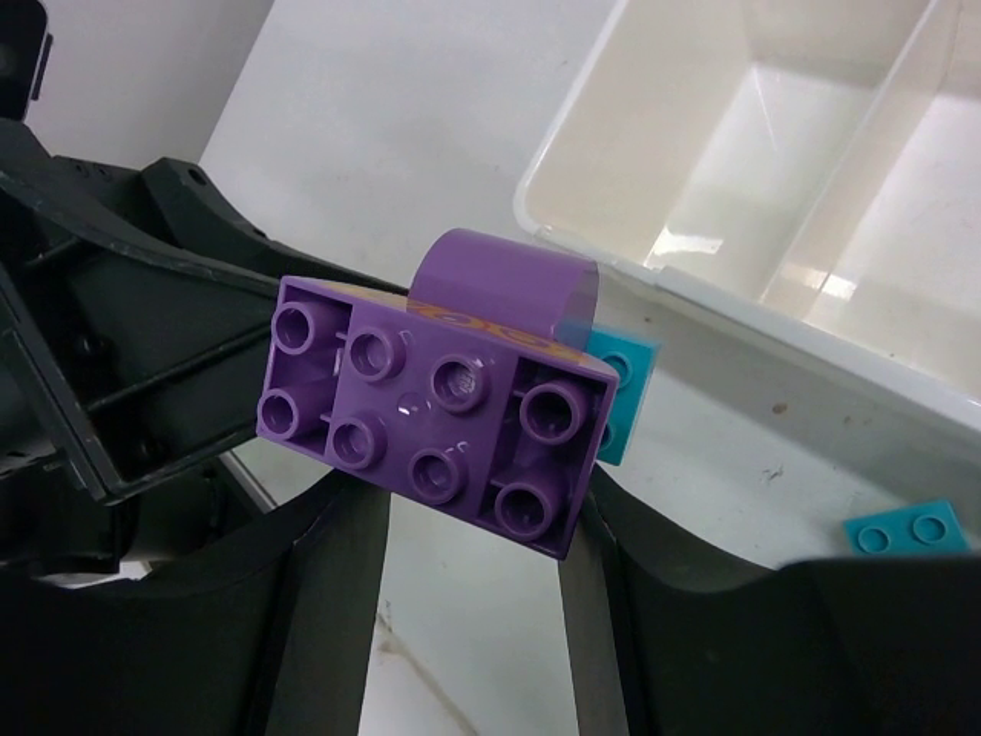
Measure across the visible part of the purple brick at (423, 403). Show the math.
Actual size ≈ 5.9 cm
Endpoints: (272, 350), (592, 462)
Size in pixels = √((592 - 272)² + (462 - 350)²) = 339 px
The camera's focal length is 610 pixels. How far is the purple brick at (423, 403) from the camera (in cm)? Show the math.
Depth = focal length · actual size / size in pixels = 610 · 5.9 / 339 = 10.6 cm
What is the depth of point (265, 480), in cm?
41.4
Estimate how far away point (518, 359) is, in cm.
9.5
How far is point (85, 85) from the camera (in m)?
0.524
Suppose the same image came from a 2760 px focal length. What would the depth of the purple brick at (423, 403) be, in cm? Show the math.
Depth = focal length · actual size / size in pixels = 2760 · 5.9 / 339 = 48.0 cm
